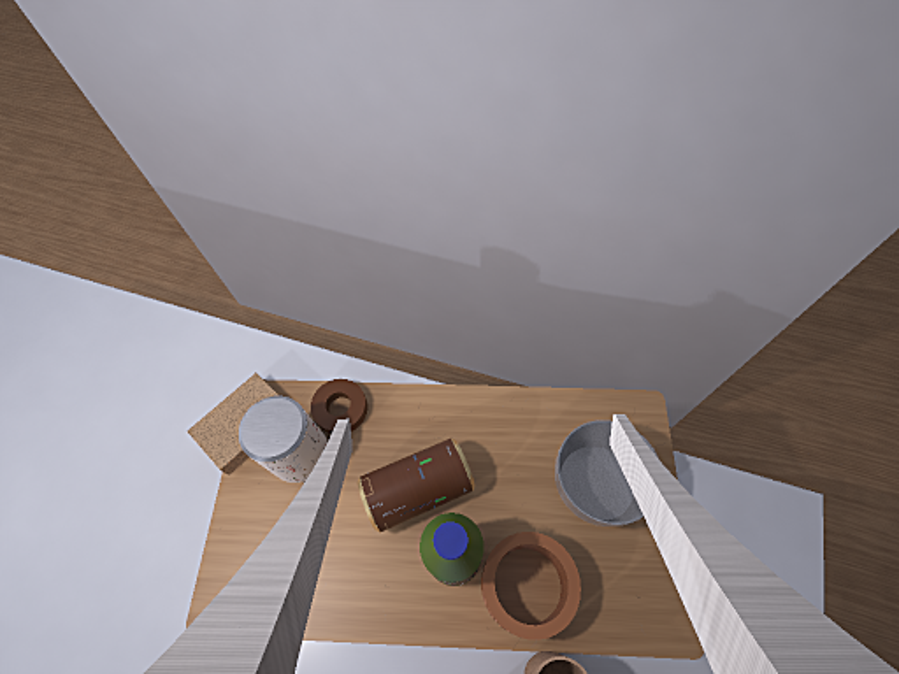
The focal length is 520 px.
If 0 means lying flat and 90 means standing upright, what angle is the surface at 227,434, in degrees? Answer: 0°.
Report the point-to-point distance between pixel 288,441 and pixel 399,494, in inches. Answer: 5.2 inches.
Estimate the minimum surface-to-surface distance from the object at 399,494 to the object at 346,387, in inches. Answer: 2.8 inches.
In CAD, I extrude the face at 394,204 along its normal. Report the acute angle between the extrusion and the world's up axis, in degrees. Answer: 90°.
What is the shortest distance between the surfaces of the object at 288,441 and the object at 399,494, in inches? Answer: 2.2 inches.
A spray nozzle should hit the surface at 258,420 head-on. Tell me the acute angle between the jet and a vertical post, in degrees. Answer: 1°.
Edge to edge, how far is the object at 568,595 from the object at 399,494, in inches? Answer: 2.5 inches.
